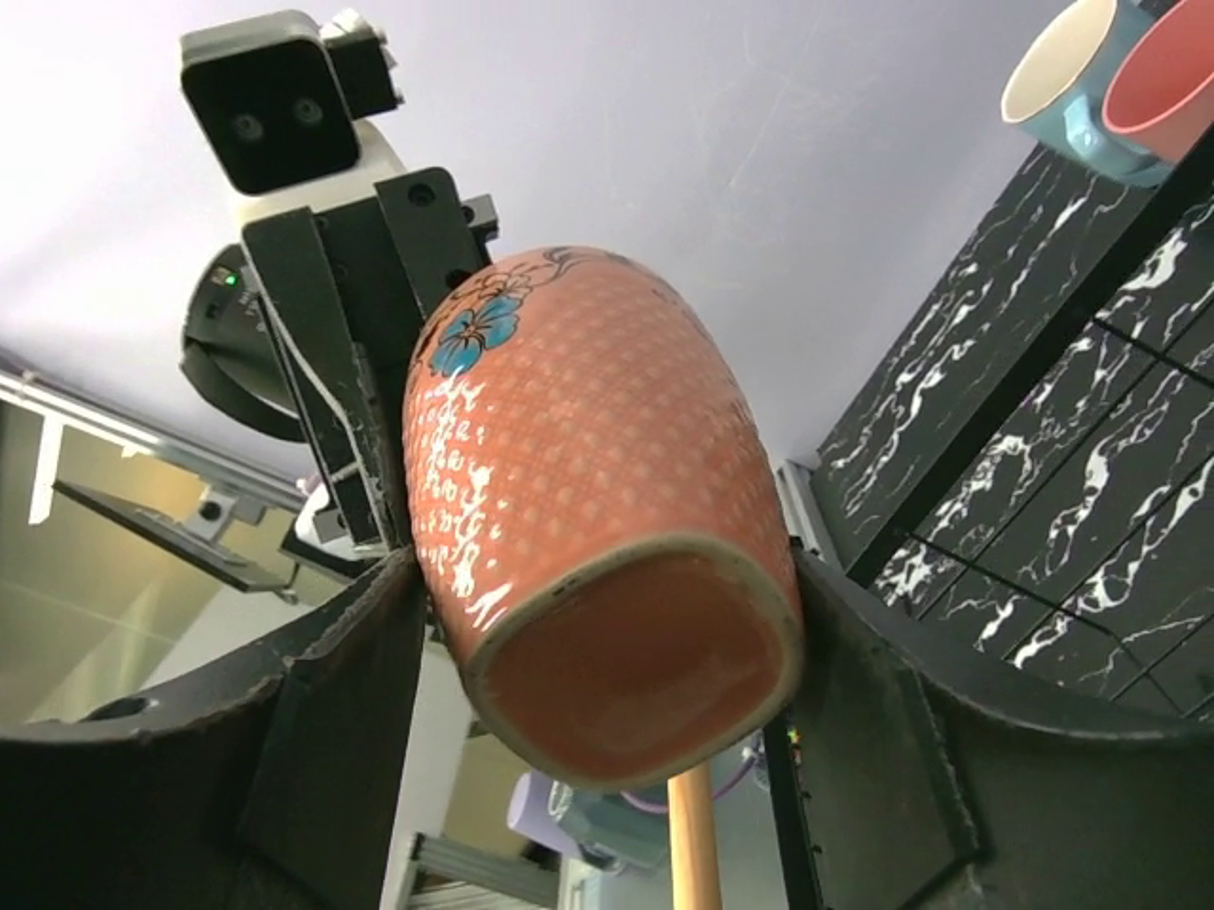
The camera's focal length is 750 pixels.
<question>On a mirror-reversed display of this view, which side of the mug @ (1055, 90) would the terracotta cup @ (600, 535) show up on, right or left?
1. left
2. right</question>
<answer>2. right</answer>
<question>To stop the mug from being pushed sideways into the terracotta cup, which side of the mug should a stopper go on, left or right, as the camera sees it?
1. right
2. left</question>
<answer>2. left</answer>
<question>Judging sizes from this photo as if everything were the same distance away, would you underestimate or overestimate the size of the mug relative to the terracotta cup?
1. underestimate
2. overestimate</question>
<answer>1. underestimate</answer>
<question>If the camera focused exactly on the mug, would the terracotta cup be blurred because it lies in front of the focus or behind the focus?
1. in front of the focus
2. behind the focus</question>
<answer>1. in front of the focus</answer>
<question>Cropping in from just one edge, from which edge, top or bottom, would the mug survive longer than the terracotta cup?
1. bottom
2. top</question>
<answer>1. bottom</answer>
